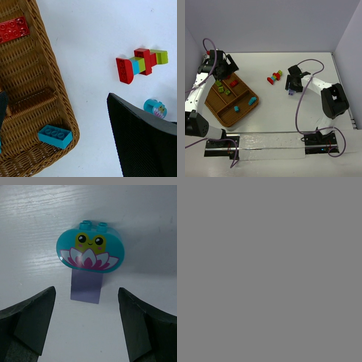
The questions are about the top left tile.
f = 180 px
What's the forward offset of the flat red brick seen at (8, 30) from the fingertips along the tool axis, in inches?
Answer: 6.4
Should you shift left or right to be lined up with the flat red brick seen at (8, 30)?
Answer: left
